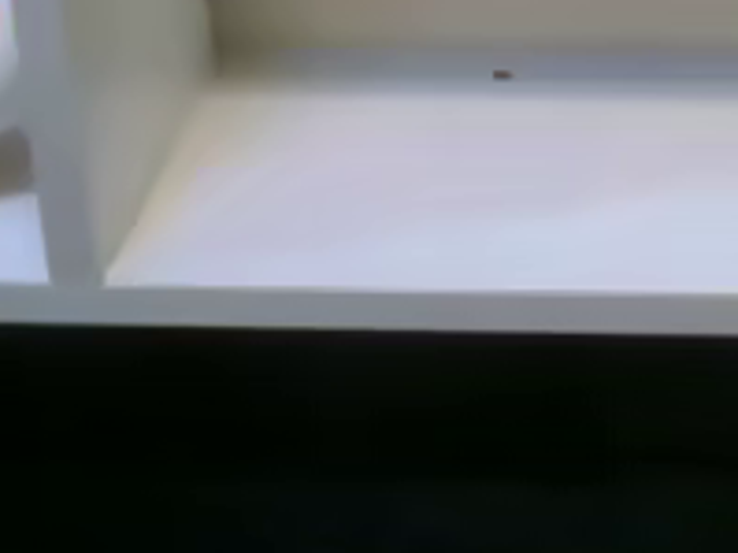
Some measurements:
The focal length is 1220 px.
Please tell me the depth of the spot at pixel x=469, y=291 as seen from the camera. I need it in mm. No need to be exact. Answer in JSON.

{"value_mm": 313}

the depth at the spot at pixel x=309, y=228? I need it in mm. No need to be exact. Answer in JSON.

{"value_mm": 342}

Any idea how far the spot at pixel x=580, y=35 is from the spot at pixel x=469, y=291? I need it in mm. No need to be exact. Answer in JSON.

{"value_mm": 194}

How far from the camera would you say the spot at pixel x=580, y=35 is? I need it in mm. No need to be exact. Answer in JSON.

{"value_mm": 470}

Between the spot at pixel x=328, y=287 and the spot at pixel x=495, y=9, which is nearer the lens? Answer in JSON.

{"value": "spot at pixel x=328, y=287"}

